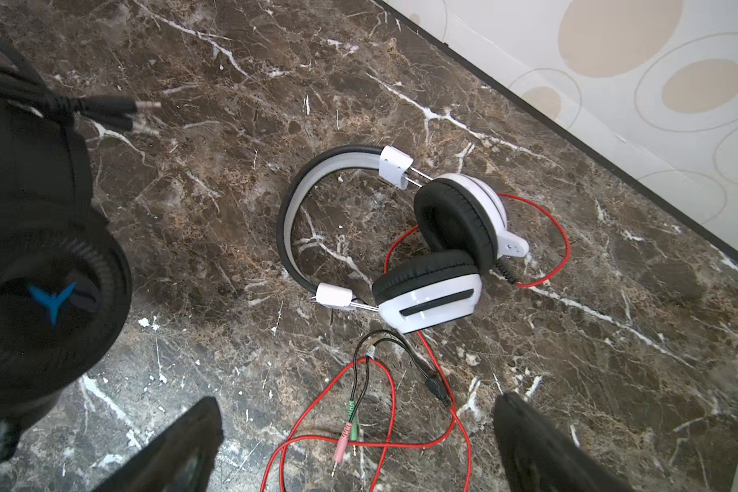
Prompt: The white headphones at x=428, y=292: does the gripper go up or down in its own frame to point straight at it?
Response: down

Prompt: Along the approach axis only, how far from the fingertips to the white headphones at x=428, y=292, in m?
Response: 0.122

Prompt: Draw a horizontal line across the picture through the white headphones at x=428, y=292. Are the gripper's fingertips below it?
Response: yes

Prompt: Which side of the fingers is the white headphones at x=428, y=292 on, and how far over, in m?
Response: right by 0.057

